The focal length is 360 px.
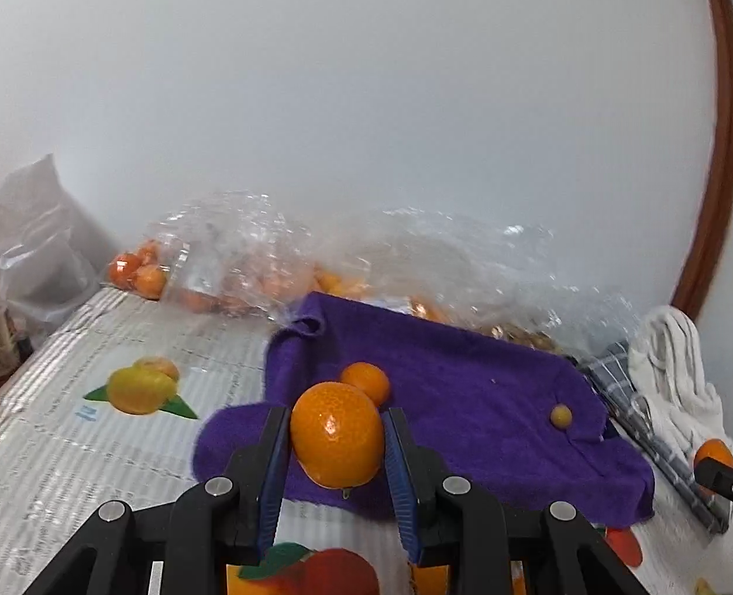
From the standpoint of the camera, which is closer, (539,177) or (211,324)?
(211,324)

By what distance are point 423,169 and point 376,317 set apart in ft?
0.692

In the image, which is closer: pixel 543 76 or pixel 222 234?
pixel 222 234

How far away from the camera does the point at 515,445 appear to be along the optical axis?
278mm

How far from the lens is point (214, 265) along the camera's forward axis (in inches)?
13.03

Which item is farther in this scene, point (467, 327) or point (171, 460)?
point (467, 327)

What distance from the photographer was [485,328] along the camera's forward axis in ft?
1.361

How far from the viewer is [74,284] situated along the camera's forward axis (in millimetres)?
367

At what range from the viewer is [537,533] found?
0.198ft

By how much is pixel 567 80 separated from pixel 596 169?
145 mm

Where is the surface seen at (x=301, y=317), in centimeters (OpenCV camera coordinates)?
(-5.6, 1.7, 30.8)

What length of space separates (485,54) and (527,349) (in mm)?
391

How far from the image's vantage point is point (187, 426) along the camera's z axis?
20.8 cm

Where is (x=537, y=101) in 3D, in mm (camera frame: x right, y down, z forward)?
(246, -281, 414)

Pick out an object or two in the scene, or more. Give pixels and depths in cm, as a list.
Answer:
- purple towel (464,405): 31.1 cm
- orange tangerine (337,435): 9.7 cm

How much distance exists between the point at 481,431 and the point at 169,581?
0.938 feet

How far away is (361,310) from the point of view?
0.367 meters

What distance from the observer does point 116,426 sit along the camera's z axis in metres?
0.183
